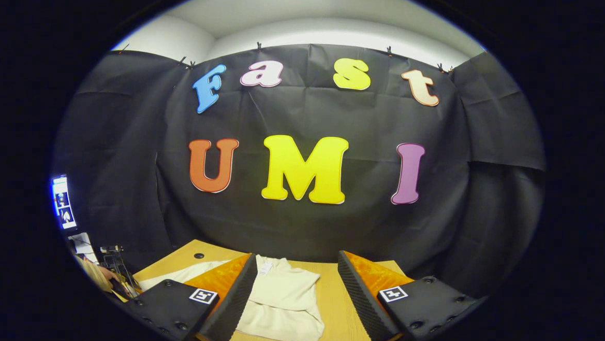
How far away from the viewer does the point at column 378, row 251 sit in centimeters? Answer: 71.9 cm, roughly.
How far would I have to move to get from the point at column 312, row 56 to the point at column 378, row 251 in a straight line in centimeters? Answer: Just about 133.1 cm.
Not the pixel distance, the real one: how far is the point at column 408, row 141 from the point at column 406, row 193 in centimeters? Answer: Best guess: 29.2 cm.
